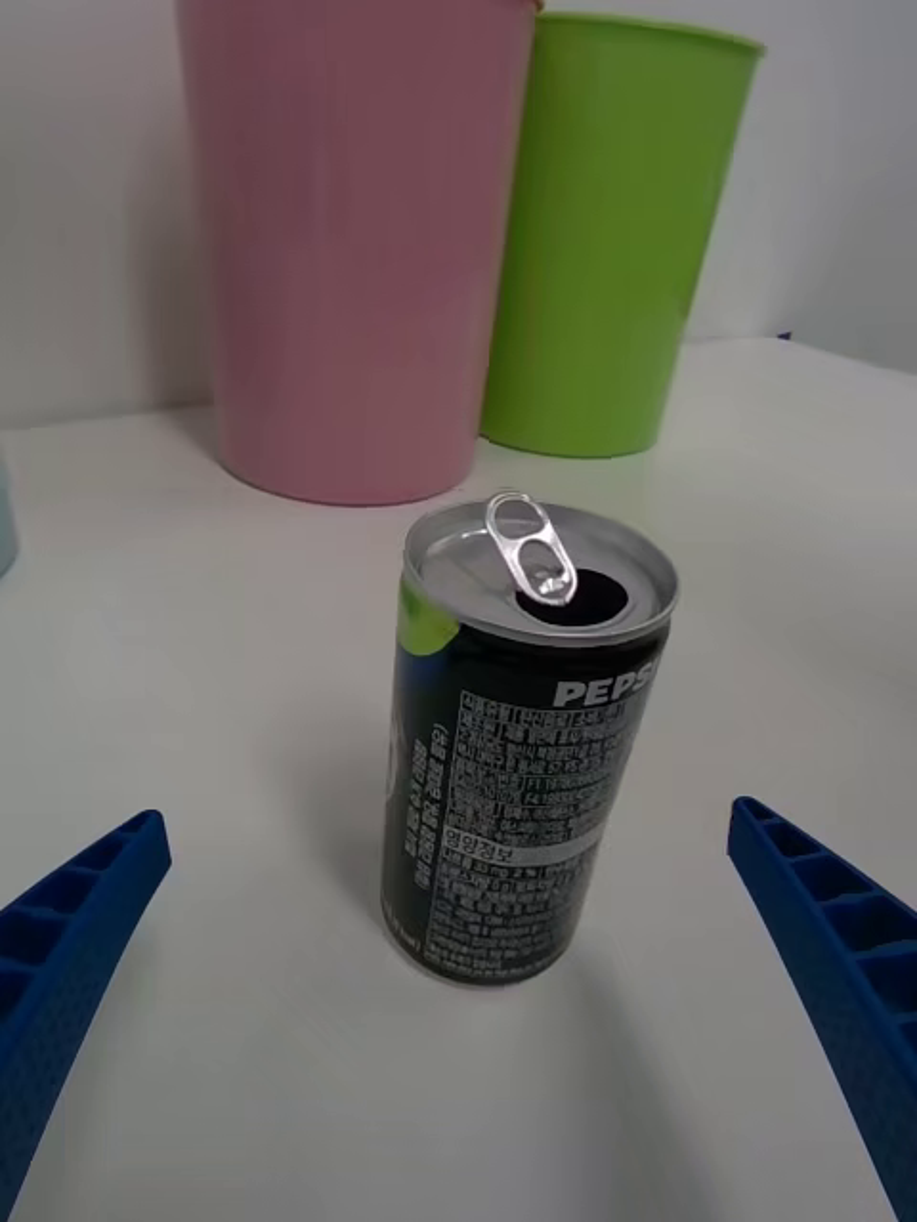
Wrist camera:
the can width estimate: 0.048m.
